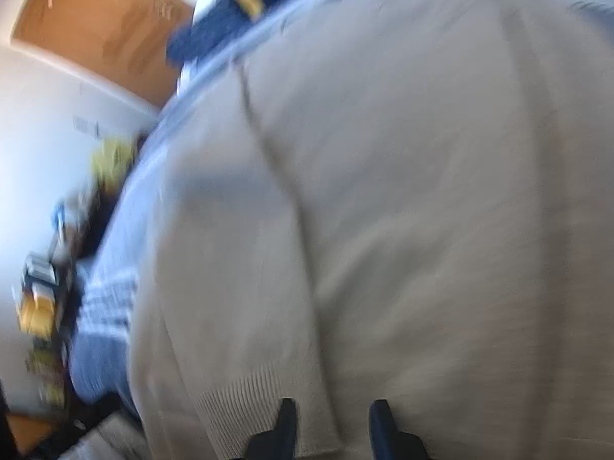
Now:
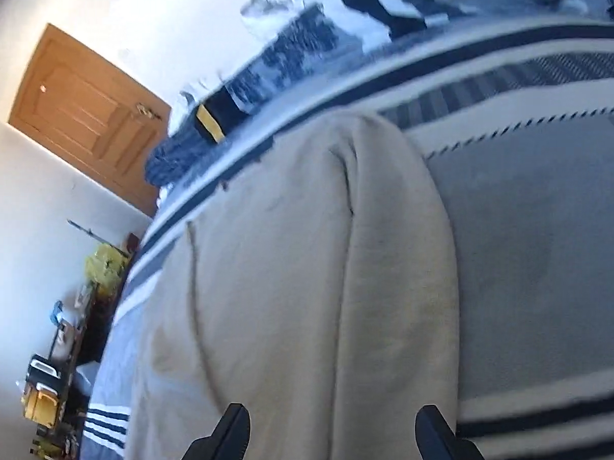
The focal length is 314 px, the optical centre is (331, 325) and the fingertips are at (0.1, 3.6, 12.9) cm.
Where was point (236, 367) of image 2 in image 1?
[322, 143]
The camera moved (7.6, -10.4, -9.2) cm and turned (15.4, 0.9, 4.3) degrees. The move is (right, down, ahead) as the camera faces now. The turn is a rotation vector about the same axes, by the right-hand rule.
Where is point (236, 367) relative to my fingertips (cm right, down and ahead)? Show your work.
Match in image 1: (322, 143)
Lens distortion: too large to triangulate
Depth: about 28.9 cm
Right of the camera: about -9.1 cm
Down from the camera: about 4.0 cm
Offset = (right, down, depth) - fingertips = (-9.1, 4.0, 28.9) - (0.1, 3.6, 12.9) = (-9.2, 0.4, 16.0) cm
Would the fingertips close on that exact spot? no
